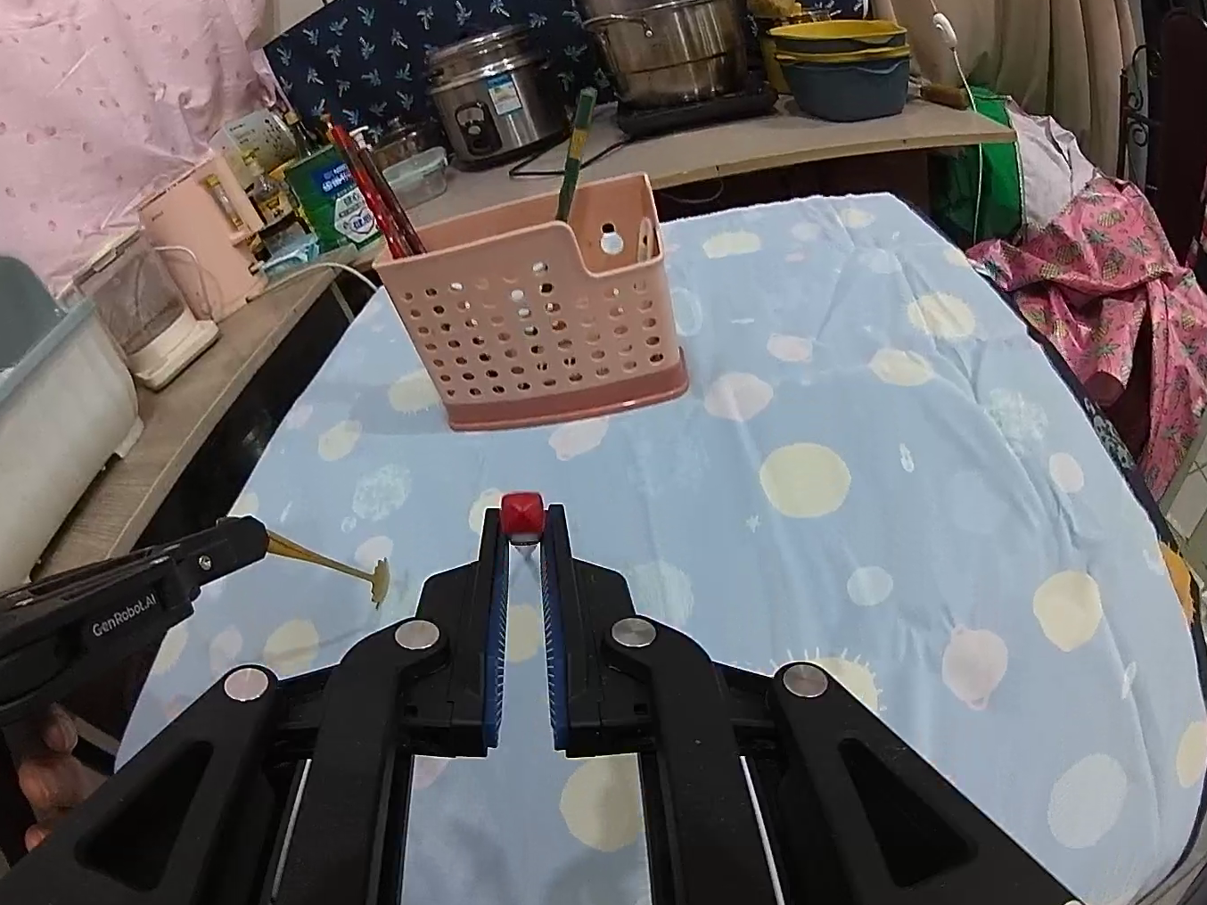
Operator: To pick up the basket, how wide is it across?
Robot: roughly 180 millimeters
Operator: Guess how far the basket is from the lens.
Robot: roughly 355 millimeters
